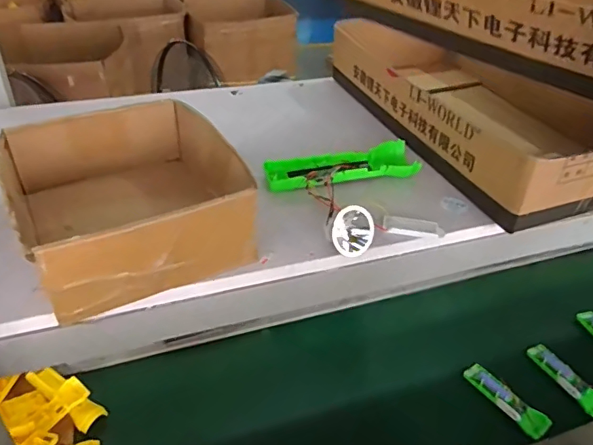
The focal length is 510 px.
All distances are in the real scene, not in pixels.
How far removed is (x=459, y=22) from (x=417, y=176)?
16.6cm

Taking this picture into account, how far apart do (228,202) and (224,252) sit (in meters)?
0.047

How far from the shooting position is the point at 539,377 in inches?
40.54

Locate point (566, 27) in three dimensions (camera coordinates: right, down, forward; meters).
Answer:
(0.201, -0.145, 0.377)

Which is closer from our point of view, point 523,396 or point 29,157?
point 29,157

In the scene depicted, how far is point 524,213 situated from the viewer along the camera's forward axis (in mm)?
463

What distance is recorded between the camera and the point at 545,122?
2.557 feet

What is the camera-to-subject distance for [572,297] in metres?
1.193

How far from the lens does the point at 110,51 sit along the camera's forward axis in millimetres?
2611

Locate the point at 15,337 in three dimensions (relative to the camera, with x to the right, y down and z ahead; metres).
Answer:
(-0.213, 0.087, 0.382)

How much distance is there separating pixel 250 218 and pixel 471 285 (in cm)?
92.2

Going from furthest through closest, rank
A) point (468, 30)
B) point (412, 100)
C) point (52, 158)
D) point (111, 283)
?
point (412, 100) > point (52, 158) > point (468, 30) > point (111, 283)

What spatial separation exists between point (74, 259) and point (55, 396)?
2.247ft

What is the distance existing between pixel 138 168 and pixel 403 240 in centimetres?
29.2

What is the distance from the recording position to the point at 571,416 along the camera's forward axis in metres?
0.962

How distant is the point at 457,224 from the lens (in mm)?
487

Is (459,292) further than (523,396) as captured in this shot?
Yes

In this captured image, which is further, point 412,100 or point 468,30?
point 412,100

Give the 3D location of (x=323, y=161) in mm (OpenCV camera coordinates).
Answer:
(30, -67, 551)

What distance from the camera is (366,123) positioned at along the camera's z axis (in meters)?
0.663

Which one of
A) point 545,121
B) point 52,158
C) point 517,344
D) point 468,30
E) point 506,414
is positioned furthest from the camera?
point 517,344

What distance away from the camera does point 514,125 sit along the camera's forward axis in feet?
2.682

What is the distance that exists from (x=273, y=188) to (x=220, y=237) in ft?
0.415
